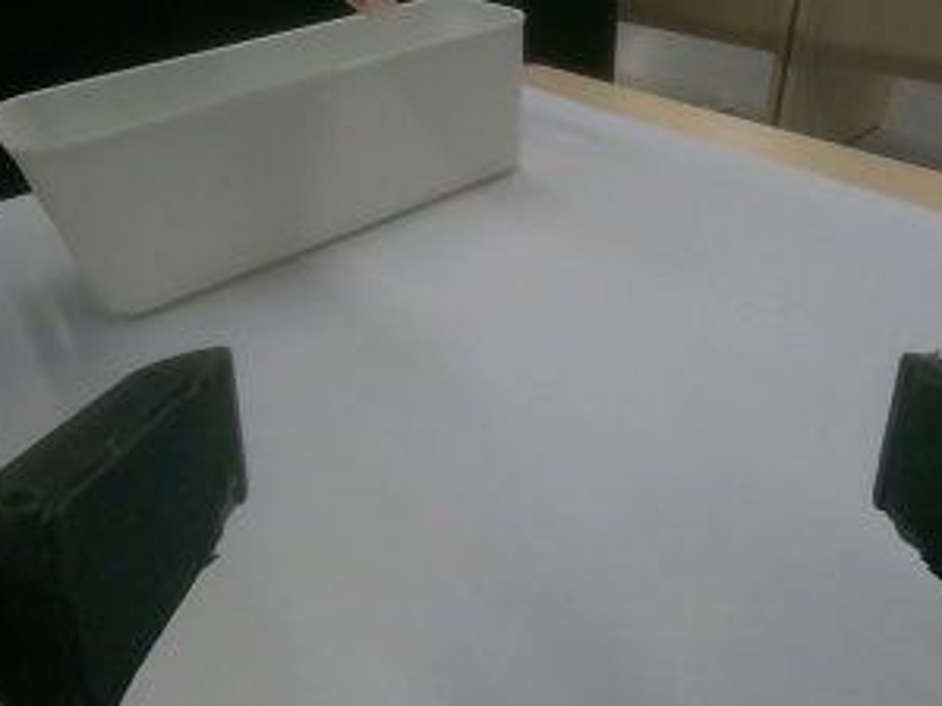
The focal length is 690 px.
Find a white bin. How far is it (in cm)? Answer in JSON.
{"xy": [212, 159], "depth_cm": 32.7}
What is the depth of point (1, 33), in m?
0.741
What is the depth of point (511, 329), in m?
0.320
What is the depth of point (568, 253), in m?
0.369
